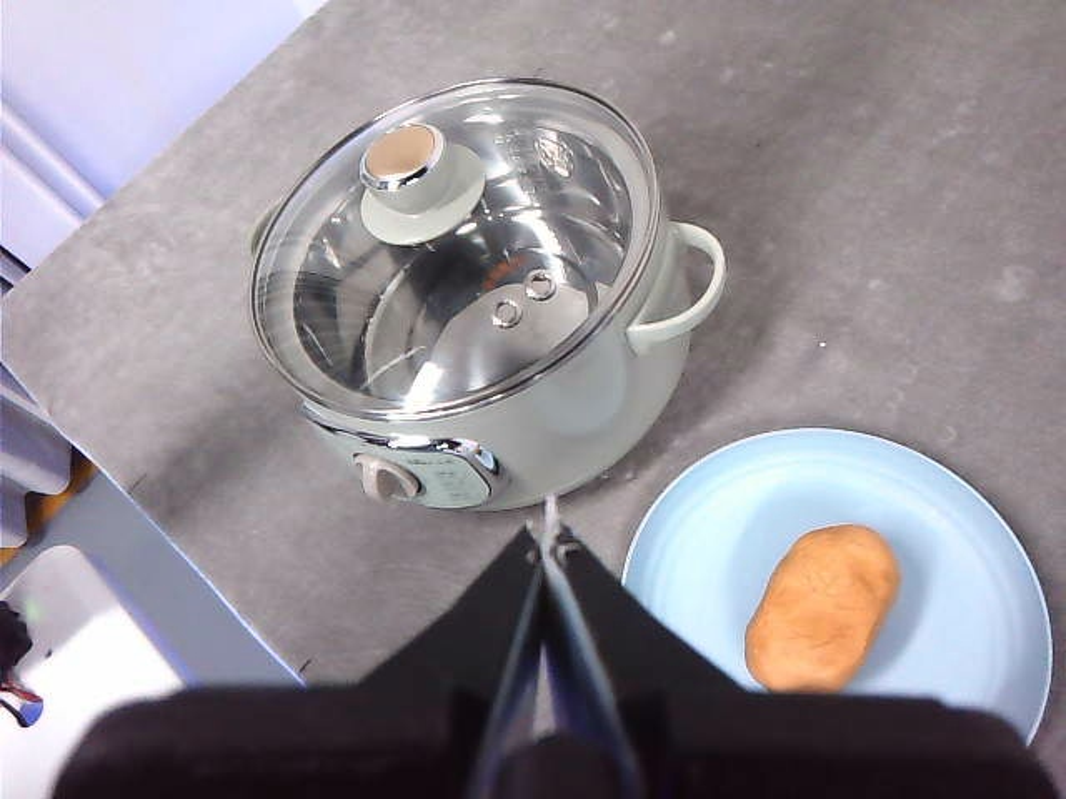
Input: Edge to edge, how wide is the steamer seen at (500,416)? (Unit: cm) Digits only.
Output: 22.6
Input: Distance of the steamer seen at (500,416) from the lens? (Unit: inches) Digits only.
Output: 14.5
